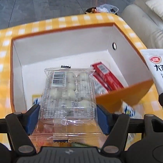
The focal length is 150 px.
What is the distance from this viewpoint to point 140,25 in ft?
2.30

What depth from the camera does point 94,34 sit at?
398mm

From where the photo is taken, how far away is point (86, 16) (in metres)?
0.59

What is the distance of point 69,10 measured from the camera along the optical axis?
140.9cm

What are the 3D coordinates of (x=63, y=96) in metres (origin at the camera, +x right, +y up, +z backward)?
(-0.018, -0.015, -0.143)

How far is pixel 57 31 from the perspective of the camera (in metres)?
0.35

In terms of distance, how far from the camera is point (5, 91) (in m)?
0.35

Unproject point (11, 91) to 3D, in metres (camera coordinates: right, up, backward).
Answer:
(-0.126, -0.019, -0.240)

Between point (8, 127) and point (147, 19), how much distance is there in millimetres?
818

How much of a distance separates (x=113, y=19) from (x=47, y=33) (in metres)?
0.37

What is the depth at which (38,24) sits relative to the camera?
21.27 inches

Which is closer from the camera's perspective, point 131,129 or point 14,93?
point 131,129

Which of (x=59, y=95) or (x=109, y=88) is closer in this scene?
(x=59, y=95)

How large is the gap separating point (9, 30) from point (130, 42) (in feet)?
1.51

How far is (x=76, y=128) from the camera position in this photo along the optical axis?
12.8cm

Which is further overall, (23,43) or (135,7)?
(135,7)
